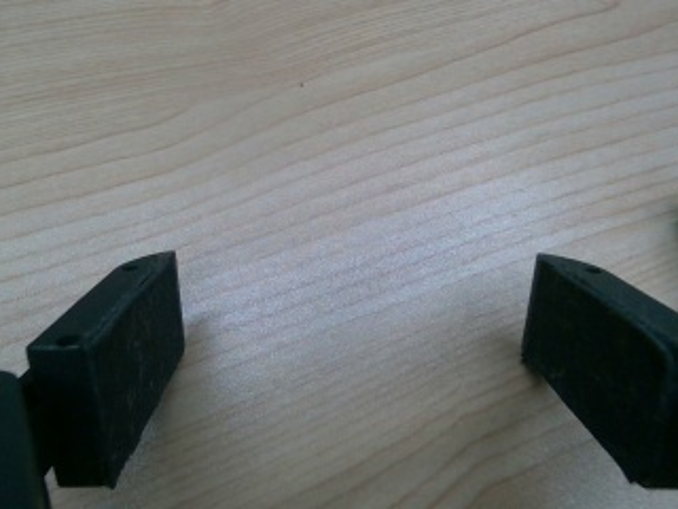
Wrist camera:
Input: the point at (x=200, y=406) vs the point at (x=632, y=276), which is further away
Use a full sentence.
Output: Out of the point at (x=200, y=406) and the point at (x=632, y=276), the one further from the camera is the point at (x=632, y=276).
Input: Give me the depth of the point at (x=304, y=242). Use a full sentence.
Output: The point at (x=304, y=242) sits 115 millimetres from the camera.
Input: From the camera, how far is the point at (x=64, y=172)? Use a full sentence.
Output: The point at (x=64, y=172) lies at roughly 121 millimetres from the camera.
